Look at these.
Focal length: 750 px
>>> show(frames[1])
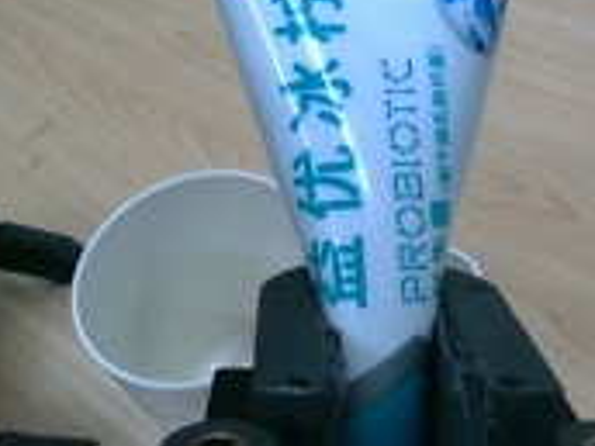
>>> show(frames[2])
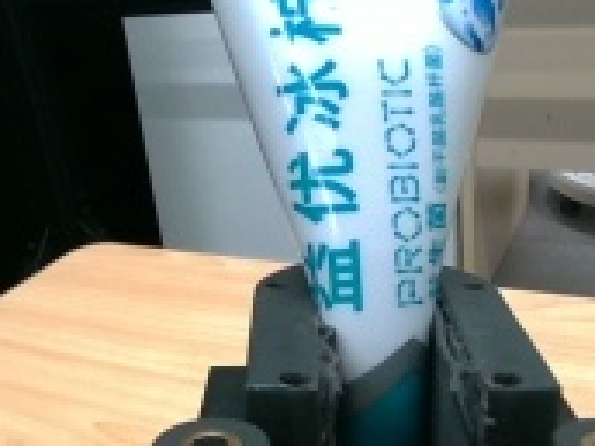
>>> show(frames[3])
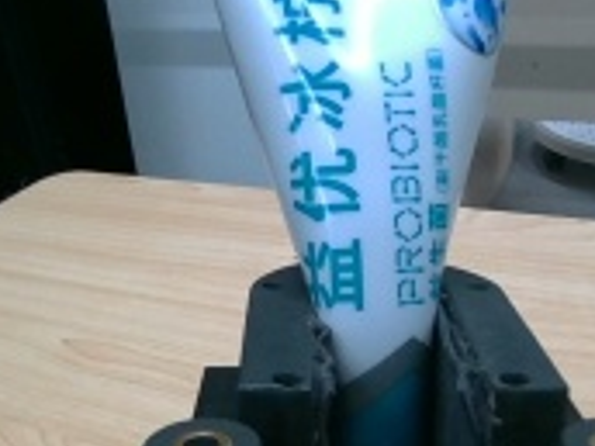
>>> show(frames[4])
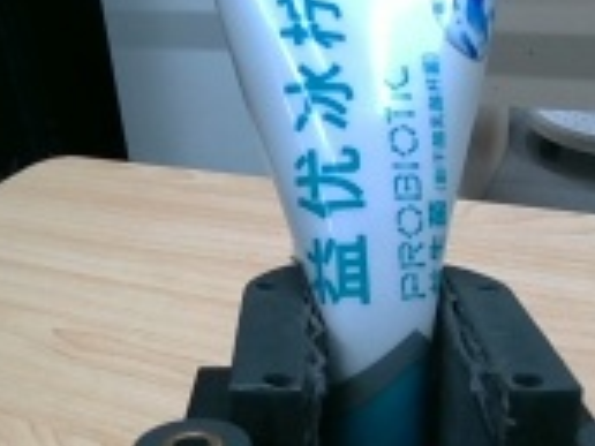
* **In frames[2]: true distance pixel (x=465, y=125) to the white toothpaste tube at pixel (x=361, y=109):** 1.3 cm.
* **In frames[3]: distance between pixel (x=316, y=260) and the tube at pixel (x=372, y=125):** 1.7 cm.
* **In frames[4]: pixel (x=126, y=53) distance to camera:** 165.2 cm.
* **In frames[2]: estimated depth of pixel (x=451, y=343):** 8.6 cm.
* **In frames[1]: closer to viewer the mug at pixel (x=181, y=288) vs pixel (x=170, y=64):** The mug at pixel (x=181, y=288).
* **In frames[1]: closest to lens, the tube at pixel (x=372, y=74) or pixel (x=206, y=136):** The tube at pixel (x=372, y=74).
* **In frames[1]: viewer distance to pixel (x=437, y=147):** 8.6 cm.
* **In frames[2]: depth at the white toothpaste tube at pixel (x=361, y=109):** 8.5 cm.
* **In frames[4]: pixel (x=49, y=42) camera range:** 143.5 cm.
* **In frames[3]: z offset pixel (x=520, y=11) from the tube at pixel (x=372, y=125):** 126.3 cm.
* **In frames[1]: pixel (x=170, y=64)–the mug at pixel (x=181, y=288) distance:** 21.2 cm.
